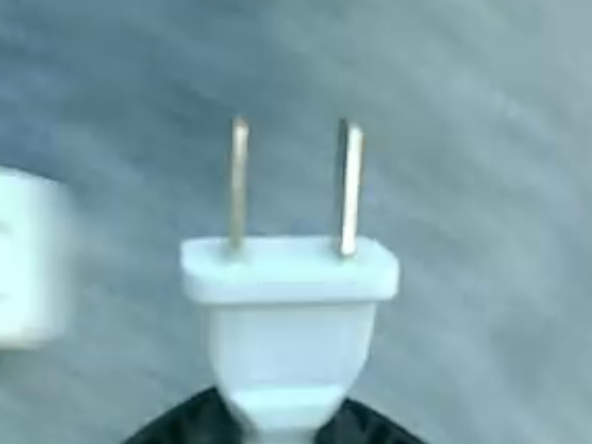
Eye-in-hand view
**Question:** Estimate depth: the white two-prong plug at <281, 299>. Measure in cm. Round it. Write numbers in words.
**Answer:** Eleven centimetres.

**Question:** Tell me how far into the scene the spot at <183, 378> sits, measured from the camera. Measure in cm. Round it. Write numbers in words.
**Answer:** Twenty centimetres.

**Question:** Distance from the white two-prong plug at <281, 299> to the spot at <196, 23>, in cm? Round it. Write numbers in words.
**Answer:** Ten centimetres.

